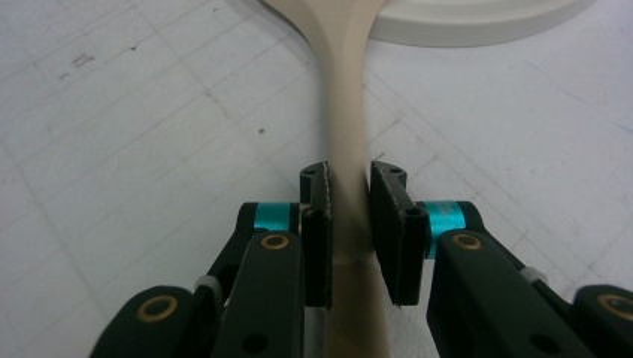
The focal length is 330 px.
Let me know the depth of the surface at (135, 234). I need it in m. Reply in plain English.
Close to 0.109 m.
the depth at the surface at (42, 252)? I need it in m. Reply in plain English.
Close to 0.108 m.
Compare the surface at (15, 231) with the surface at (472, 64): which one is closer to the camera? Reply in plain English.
The surface at (15, 231) is the nearer one.
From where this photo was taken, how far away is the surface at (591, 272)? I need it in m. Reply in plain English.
Somewhere near 0.104 m.
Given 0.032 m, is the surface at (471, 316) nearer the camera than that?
no
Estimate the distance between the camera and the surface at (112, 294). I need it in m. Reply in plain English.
Its depth is about 0.103 m.
